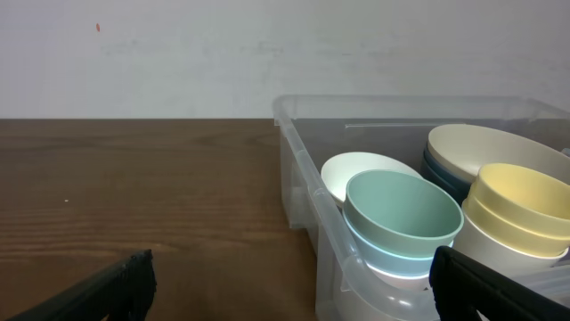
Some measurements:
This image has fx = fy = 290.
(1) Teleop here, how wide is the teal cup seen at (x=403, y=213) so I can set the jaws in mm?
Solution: around 71mm
